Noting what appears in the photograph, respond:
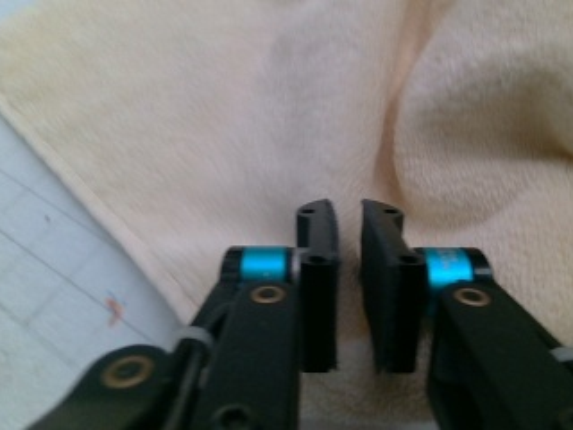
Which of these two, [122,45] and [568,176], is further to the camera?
[122,45]

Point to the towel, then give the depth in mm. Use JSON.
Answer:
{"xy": [509, 135], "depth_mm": 131}

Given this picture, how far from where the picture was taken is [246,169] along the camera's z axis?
0.172m

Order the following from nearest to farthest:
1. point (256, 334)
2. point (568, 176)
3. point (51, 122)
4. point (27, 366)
1. point (256, 334)
2. point (568, 176)
3. point (27, 366)
4. point (51, 122)

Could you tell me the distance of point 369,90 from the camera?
0.155m

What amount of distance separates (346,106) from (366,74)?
0.018m

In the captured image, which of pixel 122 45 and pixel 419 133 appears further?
pixel 122 45

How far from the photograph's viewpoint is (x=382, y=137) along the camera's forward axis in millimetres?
161

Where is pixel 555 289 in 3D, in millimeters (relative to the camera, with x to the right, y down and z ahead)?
(71, 20, 98)

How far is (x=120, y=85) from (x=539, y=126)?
0.190m

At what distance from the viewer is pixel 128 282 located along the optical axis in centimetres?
15.1

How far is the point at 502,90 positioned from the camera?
0.396 ft

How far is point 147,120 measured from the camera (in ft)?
0.625

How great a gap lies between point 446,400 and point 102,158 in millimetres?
169

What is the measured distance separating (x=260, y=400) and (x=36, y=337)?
12.8 cm

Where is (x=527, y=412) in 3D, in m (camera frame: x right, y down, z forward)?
(0.030, 0.025, 0.047)

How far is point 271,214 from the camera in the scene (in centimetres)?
16.1

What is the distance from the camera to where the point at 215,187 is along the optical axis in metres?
0.170
